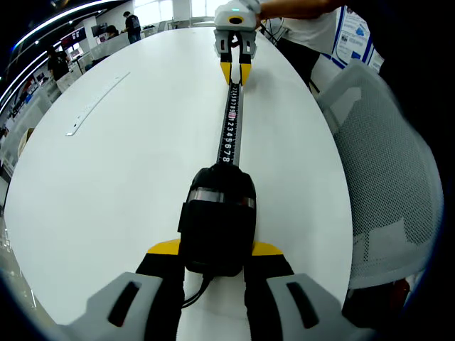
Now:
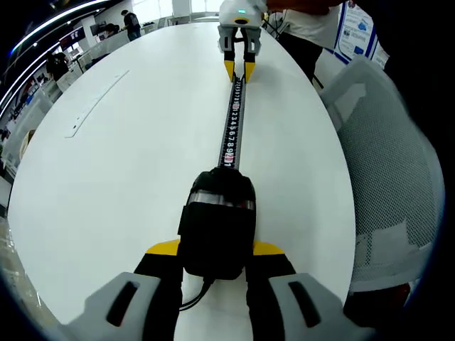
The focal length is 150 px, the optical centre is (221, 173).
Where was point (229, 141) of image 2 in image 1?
[227, 142]
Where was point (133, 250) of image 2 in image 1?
[131, 250]
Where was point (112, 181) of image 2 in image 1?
[111, 181]
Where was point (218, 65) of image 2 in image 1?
[215, 69]
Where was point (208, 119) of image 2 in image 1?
[207, 122]
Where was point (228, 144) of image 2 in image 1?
[226, 145]
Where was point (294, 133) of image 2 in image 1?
[291, 137]
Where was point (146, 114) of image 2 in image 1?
[145, 116]
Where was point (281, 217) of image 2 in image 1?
[278, 218]
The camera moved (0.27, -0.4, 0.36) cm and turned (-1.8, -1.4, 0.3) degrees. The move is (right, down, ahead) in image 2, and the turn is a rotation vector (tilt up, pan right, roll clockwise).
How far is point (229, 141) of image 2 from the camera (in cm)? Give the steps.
In image 1: (227, 142)
Lens distortion: small
Corrected for the turn = (227, 142) rotated by (1.8, 1.4, -0.3) degrees = (231, 137)
Shift in y = 137 - 141 = -4 px, too small to triangulate
Estimated depth ≈ 19.8 cm
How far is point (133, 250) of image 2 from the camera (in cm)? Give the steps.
In image 1: (131, 250)
Lens distortion: too large to triangulate
Estimated depth ≈ 13.4 cm
